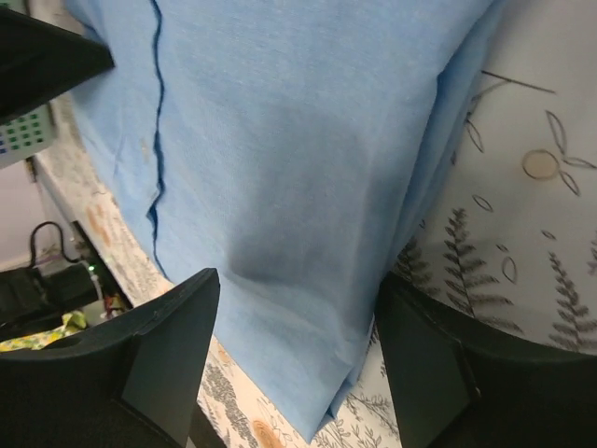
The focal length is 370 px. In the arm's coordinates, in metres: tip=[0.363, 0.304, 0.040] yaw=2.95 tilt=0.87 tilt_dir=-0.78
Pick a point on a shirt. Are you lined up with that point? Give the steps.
Shirt: at (281, 140)
Where the gripper would land, going straight down: (315, 264)
Error right in the picture ~ -0.018 m
Error up in the picture ~ 0.051 m
Picture right, in the arm's axes = (cos(yaw), sin(yaw)) = (cos(2.95), sin(2.95)) = (-0.982, 0.190)
Picture up, in the arm's axes = (-sin(yaw), cos(yaw)) = (-0.190, -0.982)
Move = error right * picture right + error up * picture up = -0.018 * (-0.982, 0.190) + 0.051 * (-0.190, -0.982) = (0.008, -0.054) m
Target = tip + move = (0.363, 0.304) + (0.008, -0.054) = (0.371, 0.250) m
Distance to move = sqrt(0.008**2 + (-0.054)**2) = 0.055 m
Lined up (within 0.02 m)? 0.055 >= 0.02, so no
